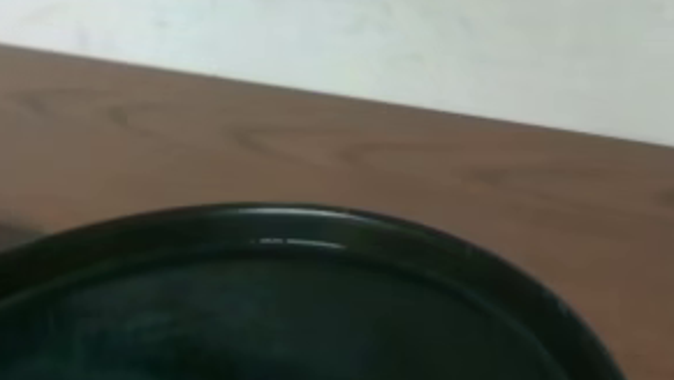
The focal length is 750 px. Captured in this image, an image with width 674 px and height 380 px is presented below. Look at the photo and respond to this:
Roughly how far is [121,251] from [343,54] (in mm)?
288

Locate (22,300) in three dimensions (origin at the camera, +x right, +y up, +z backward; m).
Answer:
(-0.156, -0.056, -0.419)

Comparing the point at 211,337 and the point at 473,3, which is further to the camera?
the point at 473,3

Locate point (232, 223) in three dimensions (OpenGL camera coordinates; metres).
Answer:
(-0.057, -0.020, -0.453)

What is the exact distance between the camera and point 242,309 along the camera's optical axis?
400mm

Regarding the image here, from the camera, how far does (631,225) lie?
462mm

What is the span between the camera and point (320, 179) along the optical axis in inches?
21.07

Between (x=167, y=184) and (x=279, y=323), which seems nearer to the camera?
(x=279, y=323)

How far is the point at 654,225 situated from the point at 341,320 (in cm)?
21.9

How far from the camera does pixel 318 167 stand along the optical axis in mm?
550

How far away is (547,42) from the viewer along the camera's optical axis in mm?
574

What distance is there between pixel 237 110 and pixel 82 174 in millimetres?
141

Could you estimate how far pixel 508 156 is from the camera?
55.5 cm

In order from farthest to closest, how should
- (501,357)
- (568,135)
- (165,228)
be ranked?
(568,135) → (165,228) → (501,357)

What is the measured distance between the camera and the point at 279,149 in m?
0.579

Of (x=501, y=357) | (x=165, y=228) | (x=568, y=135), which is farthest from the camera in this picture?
(x=568, y=135)

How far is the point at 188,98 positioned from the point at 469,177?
0.867 feet

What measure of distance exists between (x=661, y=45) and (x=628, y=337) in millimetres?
269

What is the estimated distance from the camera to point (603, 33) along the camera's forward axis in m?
0.552

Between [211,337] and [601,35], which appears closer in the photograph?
[211,337]

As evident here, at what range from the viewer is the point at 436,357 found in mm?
356

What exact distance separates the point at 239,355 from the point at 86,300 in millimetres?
96

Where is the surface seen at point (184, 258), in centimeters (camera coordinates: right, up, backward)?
(-8.2, -3.8, -44.3)
